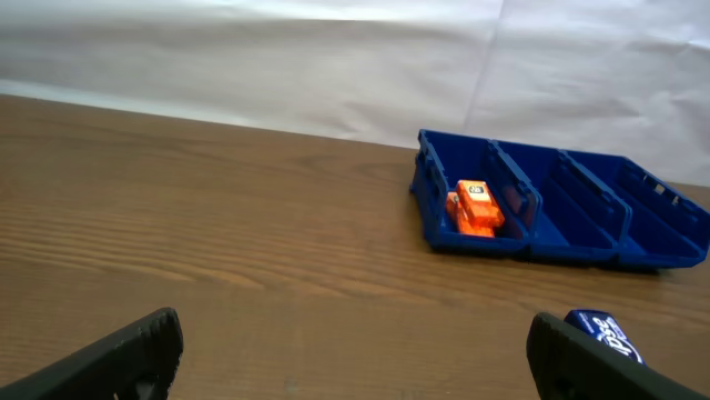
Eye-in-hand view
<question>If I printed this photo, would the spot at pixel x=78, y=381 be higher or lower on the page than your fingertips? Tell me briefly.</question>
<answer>In the photo, the spot at pixel x=78, y=381 appears lower than the fingertips.</answer>
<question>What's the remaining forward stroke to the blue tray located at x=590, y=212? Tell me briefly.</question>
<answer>About 30.8 cm.</answer>
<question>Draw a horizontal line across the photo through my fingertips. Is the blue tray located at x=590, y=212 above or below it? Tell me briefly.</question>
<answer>In the photo, the blue tray located at x=590, y=212 is above the fingertips.</answer>
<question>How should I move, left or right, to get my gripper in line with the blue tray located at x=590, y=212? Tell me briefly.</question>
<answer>The blue tray located at x=590, y=212? right.</answer>
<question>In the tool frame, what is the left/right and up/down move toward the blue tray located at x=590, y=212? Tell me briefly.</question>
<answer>Move 26.1 cm right and 12.2 cm down.</answer>
